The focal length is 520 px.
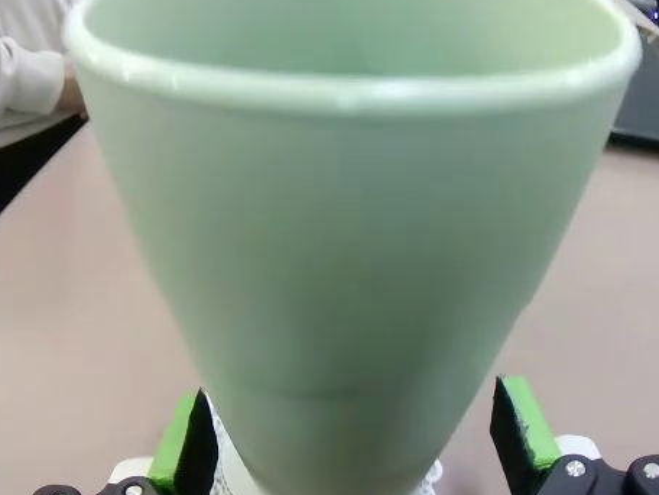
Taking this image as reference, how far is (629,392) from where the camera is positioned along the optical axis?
194 mm

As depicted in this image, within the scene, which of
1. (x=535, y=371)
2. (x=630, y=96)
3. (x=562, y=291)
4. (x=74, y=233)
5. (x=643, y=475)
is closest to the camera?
(x=643, y=475)

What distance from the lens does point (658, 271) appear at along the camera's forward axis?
0.811ft

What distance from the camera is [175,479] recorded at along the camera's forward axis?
0.095 m

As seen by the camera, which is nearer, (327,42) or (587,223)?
(327,42)

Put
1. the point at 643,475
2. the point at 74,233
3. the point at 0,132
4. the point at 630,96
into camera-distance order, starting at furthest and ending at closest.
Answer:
the point at 0,132, the point at 630,96, the point at 74,233, the point at 643,475

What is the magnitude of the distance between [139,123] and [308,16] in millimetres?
65

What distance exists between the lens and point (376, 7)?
109 mm

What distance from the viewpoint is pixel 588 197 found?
0.970ft

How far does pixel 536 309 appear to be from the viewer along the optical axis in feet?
0.757

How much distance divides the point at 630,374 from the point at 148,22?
0.225 meters

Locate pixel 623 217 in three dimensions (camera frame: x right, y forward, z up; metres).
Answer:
(0.177, 0.281, 0.016)

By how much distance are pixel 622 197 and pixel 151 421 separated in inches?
11.53

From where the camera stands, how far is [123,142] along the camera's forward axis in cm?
6.4

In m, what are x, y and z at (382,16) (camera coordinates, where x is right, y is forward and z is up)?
(0.012, 0.110, 0.052)

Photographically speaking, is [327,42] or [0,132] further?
[0,132]

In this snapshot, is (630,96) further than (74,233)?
Yes

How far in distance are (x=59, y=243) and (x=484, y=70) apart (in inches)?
9.46

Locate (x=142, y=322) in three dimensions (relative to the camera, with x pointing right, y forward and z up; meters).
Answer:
(-0.083, 0.223, -0.034)

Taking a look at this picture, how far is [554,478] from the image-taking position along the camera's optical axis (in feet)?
0.290

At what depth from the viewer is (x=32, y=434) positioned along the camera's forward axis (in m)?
0.177

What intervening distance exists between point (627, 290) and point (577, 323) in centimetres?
4.2
